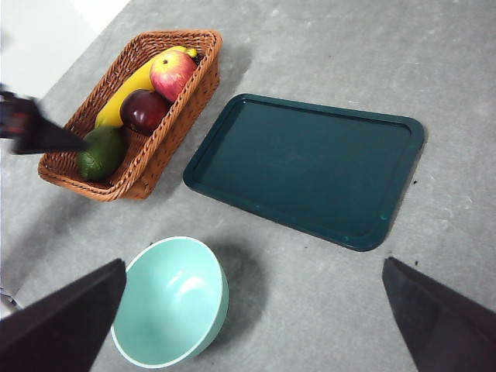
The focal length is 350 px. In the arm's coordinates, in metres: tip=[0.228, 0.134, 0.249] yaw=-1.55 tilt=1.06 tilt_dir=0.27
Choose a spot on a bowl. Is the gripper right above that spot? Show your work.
Bowl: pixel (175, 303)
Spot straight below the gripper: (361, 370)
Gap right in the picture ≈ -0.183 m
Gap up in the picture ≈ 0.074 m
Picture right, in the arm's axes = (cos(yaw), sin(yaw)) = (cos(-1.55), sin(-1.55)) = (0.021, -1.000)
Picture up, in the arm's axes = (-sin(yaw), cos(yaw)) = (1.000, 0.021)
Move = gap right × picture right + gap up × picture up = -0.183 × (0.021, -1.000) + 0.074 × (1.000, 0.021) = (0.070, 0.185) m
Target = tip + move = (0.228, 0.134) + (0.070, 0.185) = (0.298, 0.319) m
Distance to move = √(0.070² + 0.185²) = 0.198 m
Lined up (within 0.02 m)? 0.198 ≥ 0.02, so no
